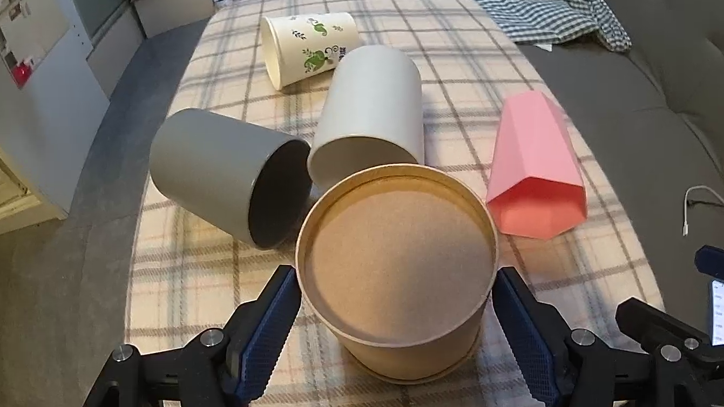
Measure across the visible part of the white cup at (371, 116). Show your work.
Real size ≈ 6.5 cm
Endpoints: (318, 119), (422, 114)
Apparent size = √((422 − 318)² + (119 − 114)²) = 104 px
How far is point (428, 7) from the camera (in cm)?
40.5
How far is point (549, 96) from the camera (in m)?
0.31
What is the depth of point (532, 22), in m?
0.76
